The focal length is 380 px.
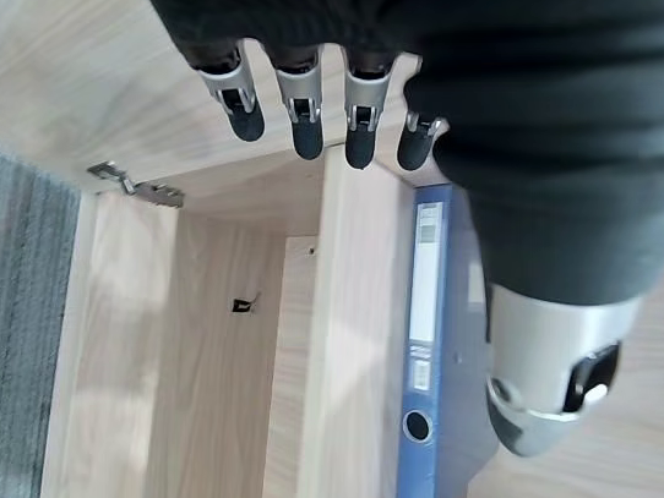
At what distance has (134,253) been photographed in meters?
0.52

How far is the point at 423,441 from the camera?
33.1 cm

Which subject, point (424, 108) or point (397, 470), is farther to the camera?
point (397, 470)

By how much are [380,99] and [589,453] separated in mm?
497

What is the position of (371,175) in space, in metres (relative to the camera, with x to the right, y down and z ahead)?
(0.032, -0.059, 0.306)

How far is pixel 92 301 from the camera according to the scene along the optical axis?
1.574ft

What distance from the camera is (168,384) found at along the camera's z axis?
0.55 meters

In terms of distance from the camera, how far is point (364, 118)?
0.15 metres

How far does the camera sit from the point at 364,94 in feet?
0.46

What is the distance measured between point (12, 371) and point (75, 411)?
9.1 cm

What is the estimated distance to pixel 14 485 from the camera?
0.47 meters

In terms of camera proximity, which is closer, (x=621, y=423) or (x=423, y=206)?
(x=423, y=206)

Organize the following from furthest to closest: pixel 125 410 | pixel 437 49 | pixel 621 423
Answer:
pixel 125 410 → pixel 621 423 → pixel 437 49

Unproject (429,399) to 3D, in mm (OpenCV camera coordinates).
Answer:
(85, 132, 332)

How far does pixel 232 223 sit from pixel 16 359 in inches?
12.92

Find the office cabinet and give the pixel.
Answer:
[203, 349]

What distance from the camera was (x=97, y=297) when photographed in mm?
483

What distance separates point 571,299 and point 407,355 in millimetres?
301
